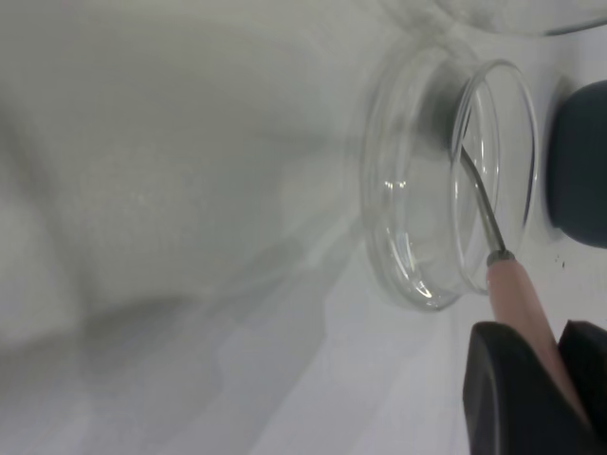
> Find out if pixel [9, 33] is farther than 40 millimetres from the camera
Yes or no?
Yes.
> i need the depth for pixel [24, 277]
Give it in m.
About 0.095 metres.
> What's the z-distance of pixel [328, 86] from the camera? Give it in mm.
About 156 millimetres.
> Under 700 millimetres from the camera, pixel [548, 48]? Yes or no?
Yes.
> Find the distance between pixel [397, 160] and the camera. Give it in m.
About 0.188 metres.
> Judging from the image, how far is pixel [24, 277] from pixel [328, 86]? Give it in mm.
About 93 millimetres.
